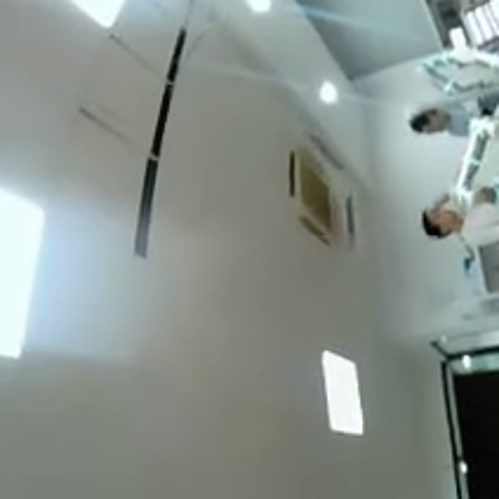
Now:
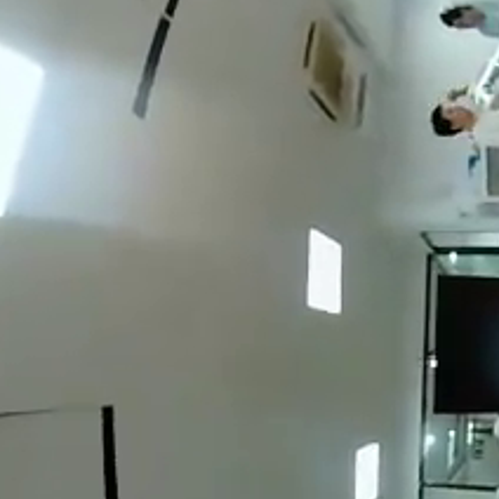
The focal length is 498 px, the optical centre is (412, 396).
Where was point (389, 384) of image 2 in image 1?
[423, 495]
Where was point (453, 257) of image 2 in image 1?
[466, 361]
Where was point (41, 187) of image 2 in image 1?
[55, 323]
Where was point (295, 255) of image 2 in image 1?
[311, 378]
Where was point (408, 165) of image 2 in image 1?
[407, 278]
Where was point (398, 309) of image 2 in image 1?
[420, 420]
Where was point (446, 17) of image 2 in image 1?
[415, 124]
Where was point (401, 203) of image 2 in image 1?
[406, 316]
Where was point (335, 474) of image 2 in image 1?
out of view
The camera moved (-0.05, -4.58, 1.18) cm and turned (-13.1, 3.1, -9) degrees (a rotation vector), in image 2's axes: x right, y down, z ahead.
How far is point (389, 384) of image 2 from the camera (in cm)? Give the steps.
Same point in image 1: (423, 495)
Lens distortion: small
Without the rotation = (423, 495) rotated by (13.1, -3.1, 9) degrees = (390, 379)
Disparity in y = 379 - 384 = -5 px, too small to triangulate
Depth ≈ 548.4 cm
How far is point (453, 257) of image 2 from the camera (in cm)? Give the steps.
Same point in image 1: (466, 361)
Lens distortion: small
Without the rotation = (466, 361) rotated by (13.1, -3.1, 9) degrees = (455, 251)
Disparity in y = 251 - 257 = -6 px, too small to triangulate
Depth ≈ 604.1 cm
